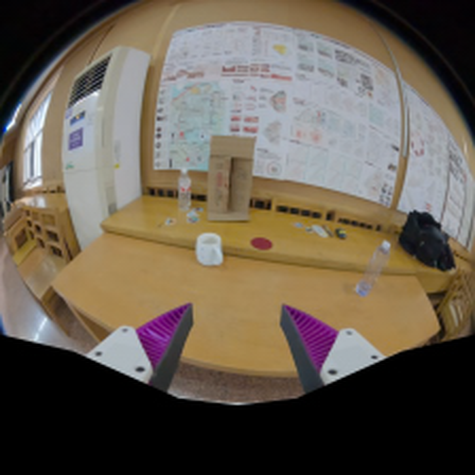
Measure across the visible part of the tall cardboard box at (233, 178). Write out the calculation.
Physical span: about 21.4 cm
Edge pixels: (208, 178), (251, 178)
Apparent span = 251 - 208 = 43 px
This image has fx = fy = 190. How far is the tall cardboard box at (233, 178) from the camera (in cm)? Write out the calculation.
Distance = focal length * physical span / apparent span = 190 * 21.4 / 43 = 94.6 cm
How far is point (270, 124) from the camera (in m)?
0.89
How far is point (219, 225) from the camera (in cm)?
86.7
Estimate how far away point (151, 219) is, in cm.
85.6
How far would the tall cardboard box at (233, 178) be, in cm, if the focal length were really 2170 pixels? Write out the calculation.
Distance = focal length * physical span / apparent span = 2170 * 21.4 / 43 = 1080.0 cm
